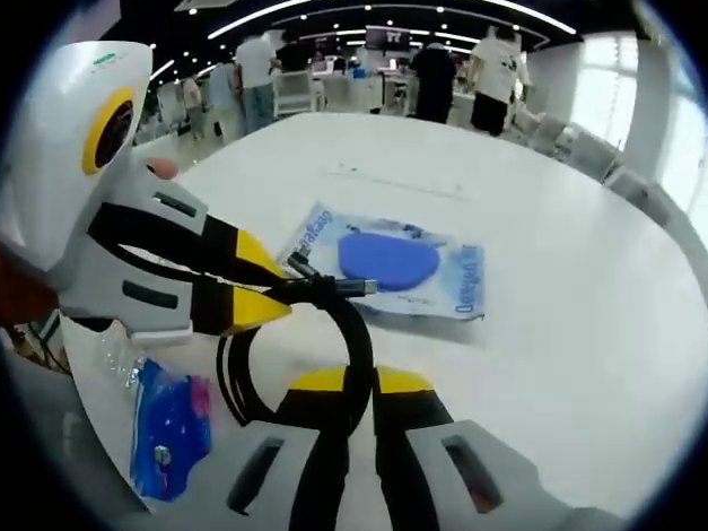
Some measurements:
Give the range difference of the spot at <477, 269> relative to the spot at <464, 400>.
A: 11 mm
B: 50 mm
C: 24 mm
B
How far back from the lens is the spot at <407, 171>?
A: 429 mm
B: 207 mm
A
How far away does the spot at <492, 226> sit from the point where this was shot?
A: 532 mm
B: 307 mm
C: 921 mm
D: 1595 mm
B
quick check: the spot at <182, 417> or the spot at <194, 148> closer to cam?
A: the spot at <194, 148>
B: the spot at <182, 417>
B
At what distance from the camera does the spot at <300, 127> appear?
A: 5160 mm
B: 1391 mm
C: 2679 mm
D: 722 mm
D
